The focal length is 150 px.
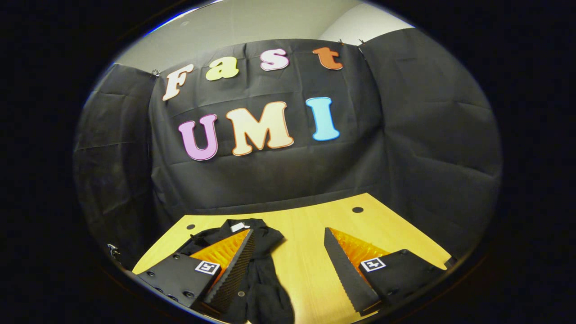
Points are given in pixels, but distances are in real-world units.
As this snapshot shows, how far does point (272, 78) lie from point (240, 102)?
273 mm

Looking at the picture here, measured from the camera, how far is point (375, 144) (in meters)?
0.826

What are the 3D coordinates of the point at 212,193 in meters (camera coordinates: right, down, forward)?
(-0.451, 0.122, 0.846)

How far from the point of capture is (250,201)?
87.8cm

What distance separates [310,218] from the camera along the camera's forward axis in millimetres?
603

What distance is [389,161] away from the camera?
839 millimetres

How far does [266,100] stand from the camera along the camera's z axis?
29.84 inches

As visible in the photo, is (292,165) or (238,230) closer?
(238,230)

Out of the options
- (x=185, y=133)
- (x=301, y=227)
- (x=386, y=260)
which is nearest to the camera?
(x=386, y=260)

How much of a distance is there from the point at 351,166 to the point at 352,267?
87.9 cm

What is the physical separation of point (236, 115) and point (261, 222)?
671mm

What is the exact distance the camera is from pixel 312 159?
832mm

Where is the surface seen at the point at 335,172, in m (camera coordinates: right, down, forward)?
(0.304, -0.025, 0.863)

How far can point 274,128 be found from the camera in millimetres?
789

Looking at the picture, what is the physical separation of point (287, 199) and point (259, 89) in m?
0.781

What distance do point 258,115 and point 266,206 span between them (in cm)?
61.4

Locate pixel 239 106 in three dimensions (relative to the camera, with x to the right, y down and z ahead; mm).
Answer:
(-267, -464, 757)

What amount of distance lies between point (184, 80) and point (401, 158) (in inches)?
61.02

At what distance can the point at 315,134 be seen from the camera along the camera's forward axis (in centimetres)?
79.8

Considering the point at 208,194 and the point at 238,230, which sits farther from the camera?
the point at 208,194

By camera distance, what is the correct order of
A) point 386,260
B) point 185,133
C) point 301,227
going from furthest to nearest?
1. point 185,133
2. point 301,227
3. point 386,260

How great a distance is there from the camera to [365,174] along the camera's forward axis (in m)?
0.868
